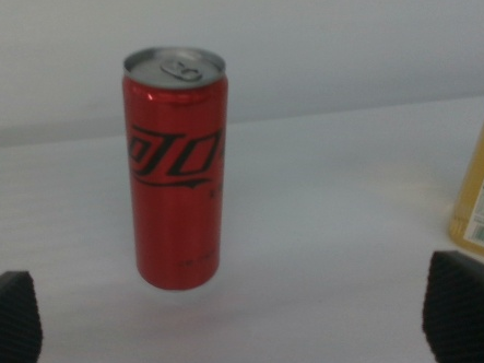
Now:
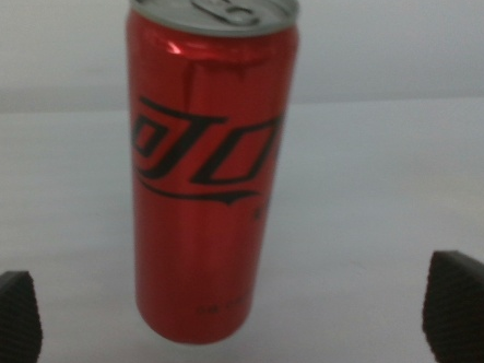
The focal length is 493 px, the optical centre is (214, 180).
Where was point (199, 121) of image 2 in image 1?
[169, 137]
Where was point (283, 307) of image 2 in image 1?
[242, 265]
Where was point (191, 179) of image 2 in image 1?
[167, 173]
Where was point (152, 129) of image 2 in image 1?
[141, 144]
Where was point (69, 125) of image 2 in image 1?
[74, 148]
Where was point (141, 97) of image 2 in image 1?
[133, 126]
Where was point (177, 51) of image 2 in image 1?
[153, 98]
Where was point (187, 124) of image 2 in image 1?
[161, 139]
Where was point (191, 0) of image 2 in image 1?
[161, 67]
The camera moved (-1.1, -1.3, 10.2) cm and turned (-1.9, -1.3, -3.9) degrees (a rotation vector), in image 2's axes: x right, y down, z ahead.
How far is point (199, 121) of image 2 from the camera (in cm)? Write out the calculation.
Same point in image 1: (169, 137)
Lens distortion: small
Corrected for the turn = (169, 137) rotated by (1.9, 1.3, 3.9) degrees = (184, 118)
Shift in x = 184 - 199 = -15 px
Pixels from centre = 184 - 214 = -30 px
Depth = (focal length * move right - pixels from centre * move ahead) / shift = (493 * (-1.1) - (-30) * 10.2) / (-15) = (-542.3 - (-306)) / (-15) = -236.3 / (-15) = 15.8 cm
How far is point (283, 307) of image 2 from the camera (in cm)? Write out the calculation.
Same point in image 1: (242, 265)
Lens distortion: small
Corrected for the turn = (242, 265) rotated by (1.9, 1.3, 3.9) degrees = (248, 250)
Shift in y = 250 - 307 = -57 px
Pixels from centre = 250 - 180 = 70 px
Depth = (focal length * move down - pixels from centre * move ahead) / shift = (493 * (-1.3) - 70 * 10.2) / (-57) = (-640.9 - 714) / (-57) = -1354.9 / (-57) = 23.8 cm
